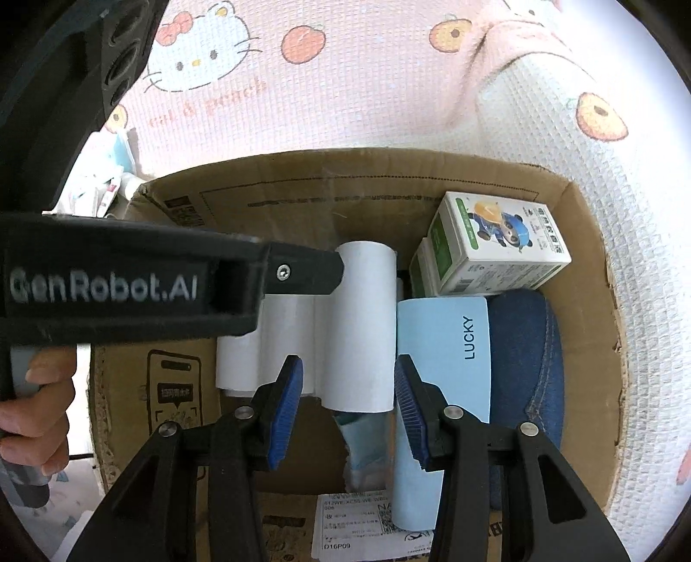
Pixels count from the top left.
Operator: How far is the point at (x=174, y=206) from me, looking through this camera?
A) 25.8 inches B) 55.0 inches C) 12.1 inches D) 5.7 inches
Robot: D
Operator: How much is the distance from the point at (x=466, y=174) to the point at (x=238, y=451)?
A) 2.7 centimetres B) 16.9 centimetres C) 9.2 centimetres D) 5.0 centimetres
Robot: B
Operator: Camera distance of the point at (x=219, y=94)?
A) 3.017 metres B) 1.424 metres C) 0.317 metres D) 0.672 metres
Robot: C
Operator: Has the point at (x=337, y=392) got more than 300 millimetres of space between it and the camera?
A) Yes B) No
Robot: B
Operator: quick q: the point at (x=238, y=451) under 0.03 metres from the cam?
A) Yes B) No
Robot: B
